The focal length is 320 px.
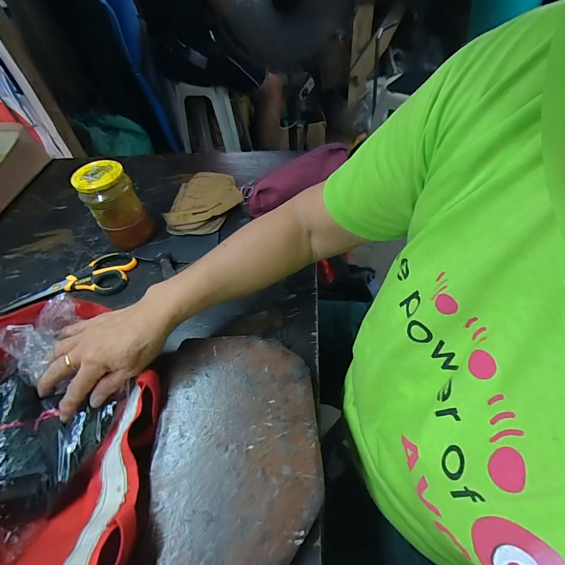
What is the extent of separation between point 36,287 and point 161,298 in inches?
12.31

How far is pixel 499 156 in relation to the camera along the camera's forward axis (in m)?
0.19

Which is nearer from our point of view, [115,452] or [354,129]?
[115,452]

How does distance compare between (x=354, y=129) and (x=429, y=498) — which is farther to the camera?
(x=354, y=129)

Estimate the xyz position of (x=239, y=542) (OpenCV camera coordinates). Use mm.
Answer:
(-38, 229, 281)

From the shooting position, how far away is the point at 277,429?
337 mm

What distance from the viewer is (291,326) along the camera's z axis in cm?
43.5

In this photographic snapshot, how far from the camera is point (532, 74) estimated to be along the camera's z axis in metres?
0.17

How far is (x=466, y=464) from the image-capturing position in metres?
0.20

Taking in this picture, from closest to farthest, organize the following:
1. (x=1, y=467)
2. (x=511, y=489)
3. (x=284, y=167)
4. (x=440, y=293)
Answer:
(x=511, y=489)
(x=440, y=293)
(x=1, y=467)
(x=284, y=167)

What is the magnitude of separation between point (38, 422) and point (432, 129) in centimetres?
46.9

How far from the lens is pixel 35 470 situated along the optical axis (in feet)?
1.00

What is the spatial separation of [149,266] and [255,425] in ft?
1.05

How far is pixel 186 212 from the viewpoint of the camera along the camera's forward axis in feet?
1.88

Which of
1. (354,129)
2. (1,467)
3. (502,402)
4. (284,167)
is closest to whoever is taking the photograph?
(502,402)

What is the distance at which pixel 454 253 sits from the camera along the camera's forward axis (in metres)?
0.22

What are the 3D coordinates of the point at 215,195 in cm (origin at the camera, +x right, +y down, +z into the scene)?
(-12.7, -16.4, 59.9)

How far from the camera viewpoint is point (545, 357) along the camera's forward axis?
168mm

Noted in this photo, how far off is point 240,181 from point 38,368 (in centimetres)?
45.7

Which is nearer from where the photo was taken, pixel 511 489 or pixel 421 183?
pixel 511 489

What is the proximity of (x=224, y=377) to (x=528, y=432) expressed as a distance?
0.29m

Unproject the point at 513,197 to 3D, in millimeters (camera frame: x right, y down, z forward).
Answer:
(133, -49, 184)

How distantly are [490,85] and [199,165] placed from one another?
0.60 metres
